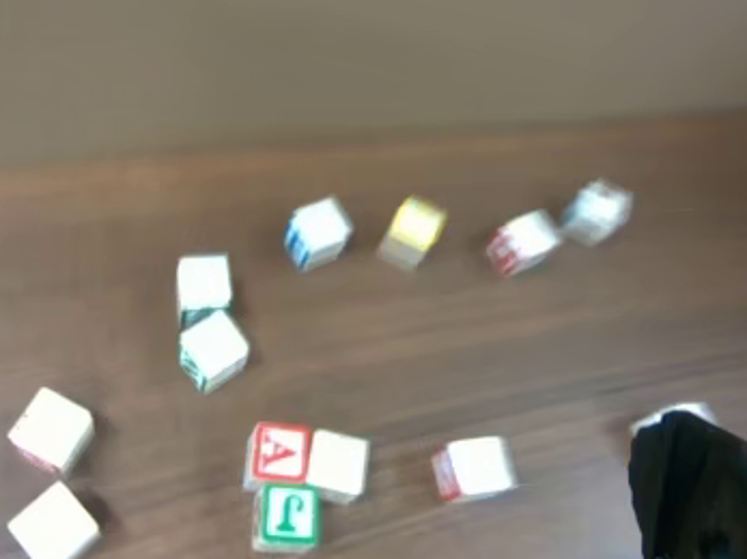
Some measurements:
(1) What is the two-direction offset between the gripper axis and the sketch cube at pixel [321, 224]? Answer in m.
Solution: right 0.004; down 0.143
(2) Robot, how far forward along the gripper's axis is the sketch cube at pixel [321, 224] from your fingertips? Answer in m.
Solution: 0.335
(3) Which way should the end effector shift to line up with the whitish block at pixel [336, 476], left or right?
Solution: right
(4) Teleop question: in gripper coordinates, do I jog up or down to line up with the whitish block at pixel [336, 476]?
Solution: down
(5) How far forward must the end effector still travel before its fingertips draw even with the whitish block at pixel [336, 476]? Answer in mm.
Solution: 199
